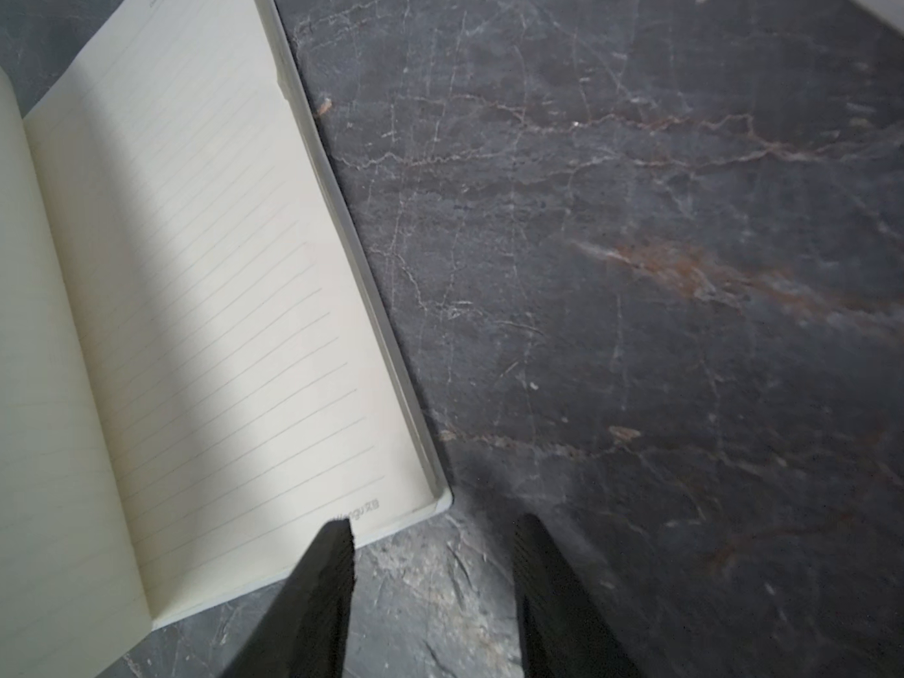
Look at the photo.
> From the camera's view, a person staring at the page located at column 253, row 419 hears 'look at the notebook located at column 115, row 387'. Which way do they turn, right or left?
left
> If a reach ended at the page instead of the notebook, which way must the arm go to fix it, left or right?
left
